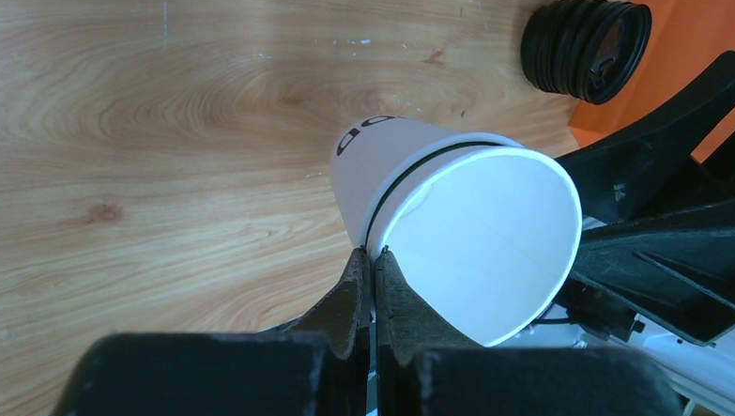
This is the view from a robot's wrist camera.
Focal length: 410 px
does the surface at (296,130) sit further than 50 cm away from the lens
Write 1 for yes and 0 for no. 0
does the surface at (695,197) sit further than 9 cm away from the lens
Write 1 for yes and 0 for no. 1
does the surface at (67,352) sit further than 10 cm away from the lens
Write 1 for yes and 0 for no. 1
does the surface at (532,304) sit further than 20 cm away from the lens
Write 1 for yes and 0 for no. 0
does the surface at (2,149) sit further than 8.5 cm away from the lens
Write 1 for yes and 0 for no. 1
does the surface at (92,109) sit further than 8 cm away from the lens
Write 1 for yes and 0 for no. 1
